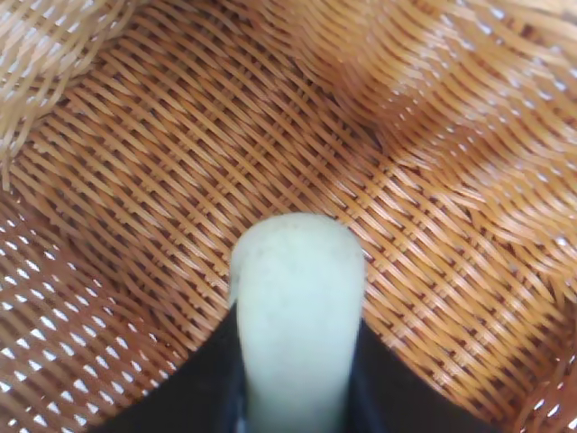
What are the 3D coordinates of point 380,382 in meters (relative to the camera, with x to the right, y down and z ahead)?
(0.015, 0.030, 0.079)

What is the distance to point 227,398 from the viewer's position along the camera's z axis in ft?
0.237

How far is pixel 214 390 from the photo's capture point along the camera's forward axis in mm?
75

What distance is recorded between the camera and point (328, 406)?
0.279 feet

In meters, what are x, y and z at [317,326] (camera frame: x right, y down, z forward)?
(0.005, 0.022, 0.084)

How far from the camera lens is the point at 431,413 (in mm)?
69

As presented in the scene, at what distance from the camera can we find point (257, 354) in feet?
0.279

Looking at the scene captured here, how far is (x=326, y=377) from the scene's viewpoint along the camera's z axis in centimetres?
8.4

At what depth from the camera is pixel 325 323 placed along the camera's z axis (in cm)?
8.4

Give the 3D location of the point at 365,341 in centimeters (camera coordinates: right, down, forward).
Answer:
(1.5, 2.7, 9.3)

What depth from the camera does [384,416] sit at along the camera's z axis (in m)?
0.068

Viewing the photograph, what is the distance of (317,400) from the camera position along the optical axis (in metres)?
0.084
